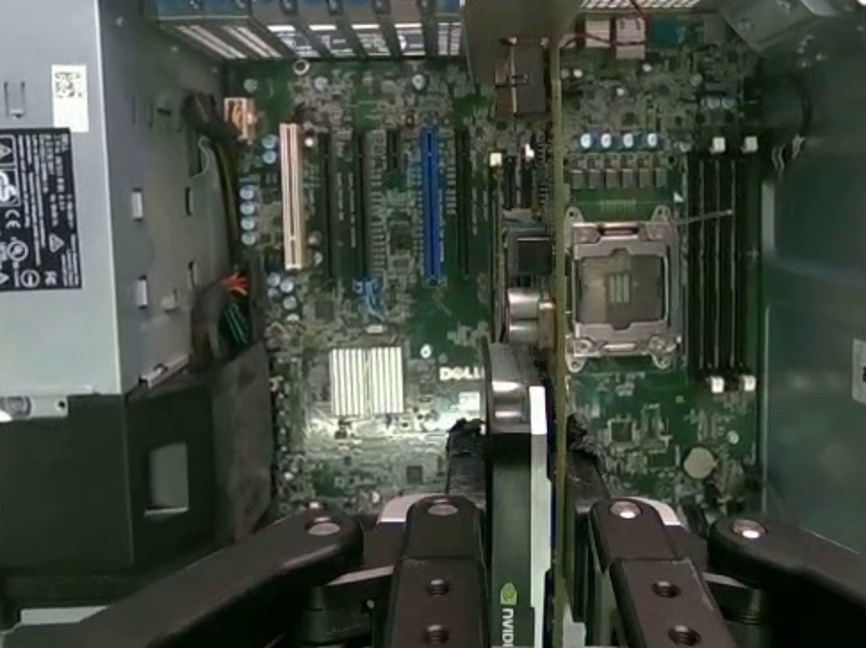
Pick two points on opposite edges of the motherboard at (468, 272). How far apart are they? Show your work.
Real size ≈ 31.1 cm
Edges: (249, 283), (757, 259)
Size in pixels = √((757 − 249)² + (283 − 259)²) = 509 px
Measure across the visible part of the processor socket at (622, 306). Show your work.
Real size ≈ 8.2 cm
Edges: (622, 223), (622, 355)
Size in pixels = 355 − 223 = 132 px
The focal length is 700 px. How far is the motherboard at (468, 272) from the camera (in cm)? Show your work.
Depth = focal length × real size / size in pixels = 700 × 31.1 / 509 = 42.8 cm
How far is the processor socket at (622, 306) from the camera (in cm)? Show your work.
Depth = focal length × real size / size in pixels = 700 × 8.2 / 132 = 43.5 cm
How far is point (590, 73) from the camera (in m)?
0.429
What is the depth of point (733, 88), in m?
0.435
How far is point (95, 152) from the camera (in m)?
0.277
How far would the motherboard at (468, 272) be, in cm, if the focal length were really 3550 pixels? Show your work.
Depth = focal length × real size / size in pixels = 3550 × 31.1 / 509 = 216.9 cm
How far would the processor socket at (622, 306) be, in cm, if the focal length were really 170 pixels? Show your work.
Depth = focal length × real size / size in pixels = 170 × 8.2 / 132 = 10.6 cm
